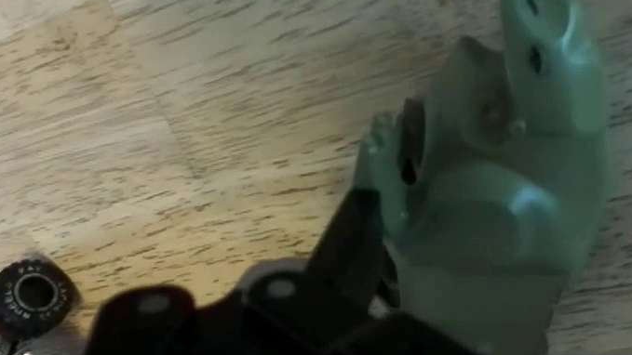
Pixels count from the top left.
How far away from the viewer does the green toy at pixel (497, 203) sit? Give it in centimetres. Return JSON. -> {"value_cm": 14.9}
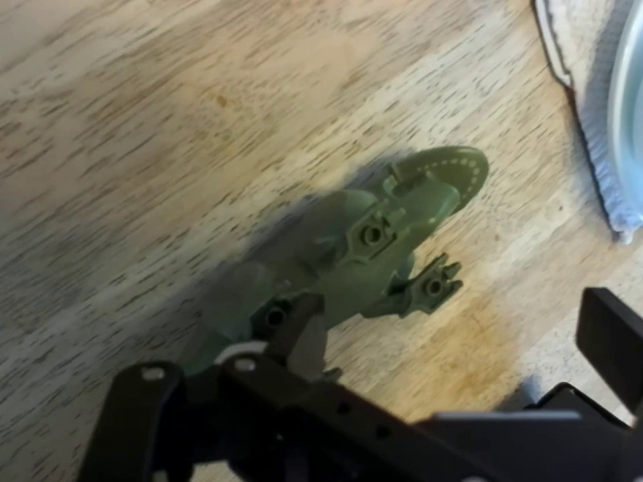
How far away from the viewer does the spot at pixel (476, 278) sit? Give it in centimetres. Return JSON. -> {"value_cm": 26.1}
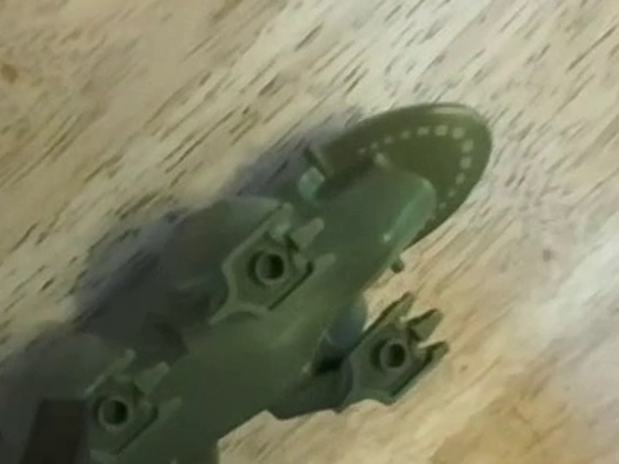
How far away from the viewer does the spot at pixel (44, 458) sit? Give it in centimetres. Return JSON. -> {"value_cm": 13.2}
